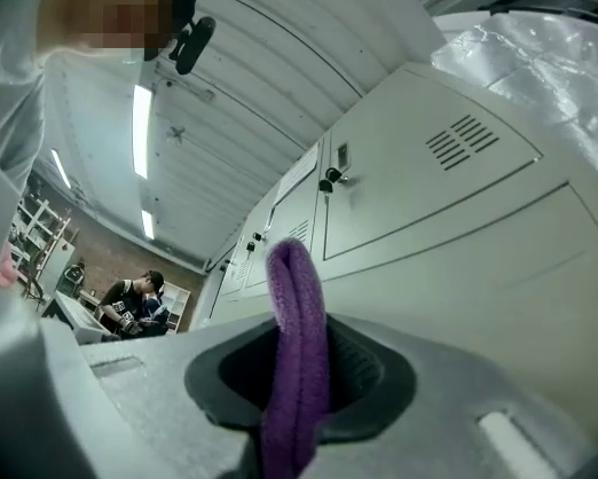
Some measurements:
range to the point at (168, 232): 3662 mm
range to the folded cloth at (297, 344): 83 mm
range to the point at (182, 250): 4492 mm
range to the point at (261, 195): 2310 mm
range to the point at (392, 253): 157 mm
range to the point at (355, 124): 347 mm
